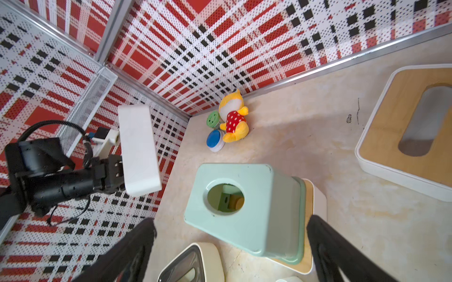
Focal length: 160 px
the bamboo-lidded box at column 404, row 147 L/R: right
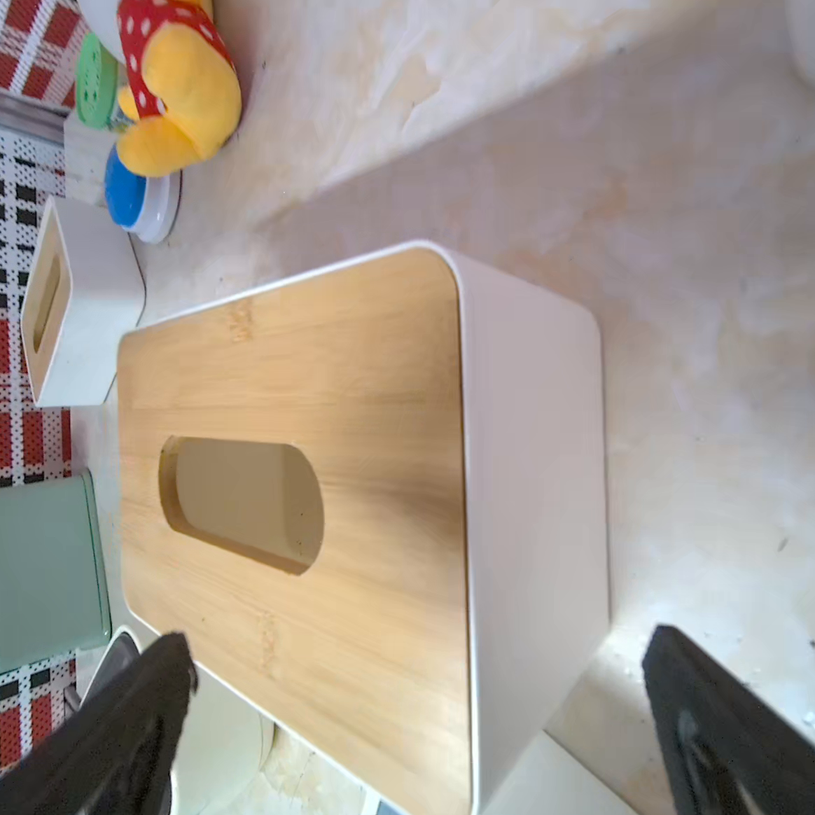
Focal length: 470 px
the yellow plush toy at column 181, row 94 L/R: left
